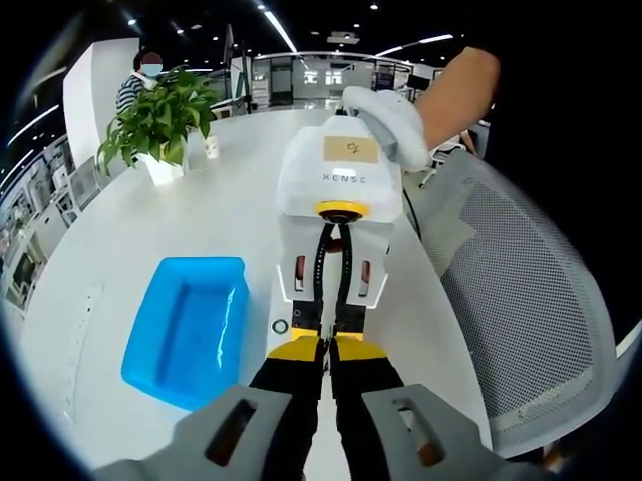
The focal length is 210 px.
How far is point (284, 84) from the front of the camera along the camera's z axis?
4.575 metres

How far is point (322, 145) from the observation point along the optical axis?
9.0 cm

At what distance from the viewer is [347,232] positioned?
0.153 metres

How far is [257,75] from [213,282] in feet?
20.869

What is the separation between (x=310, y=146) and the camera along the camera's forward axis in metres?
0.092

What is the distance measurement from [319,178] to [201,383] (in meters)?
0.224

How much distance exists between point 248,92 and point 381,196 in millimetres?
2044

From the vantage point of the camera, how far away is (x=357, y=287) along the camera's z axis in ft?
0.491

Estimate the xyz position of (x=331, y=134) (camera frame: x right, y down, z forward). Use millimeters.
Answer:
(3, -50, 92)

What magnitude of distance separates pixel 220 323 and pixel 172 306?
0.251 feet

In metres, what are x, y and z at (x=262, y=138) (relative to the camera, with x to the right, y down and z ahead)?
(-0.255, -0.418, 0.768)

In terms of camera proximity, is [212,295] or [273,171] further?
[273,171]

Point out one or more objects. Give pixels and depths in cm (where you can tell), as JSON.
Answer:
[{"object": "small ring washer", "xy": [280, 326]}, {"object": "container", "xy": [186, 326], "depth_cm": 20.1}, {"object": "grey mesh chair", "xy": [521, 301]}]

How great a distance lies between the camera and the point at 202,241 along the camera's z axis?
316 mm

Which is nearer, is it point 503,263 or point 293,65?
point 503,263

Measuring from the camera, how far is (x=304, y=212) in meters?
0.115

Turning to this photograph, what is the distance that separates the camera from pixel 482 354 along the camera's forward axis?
0.601 ft
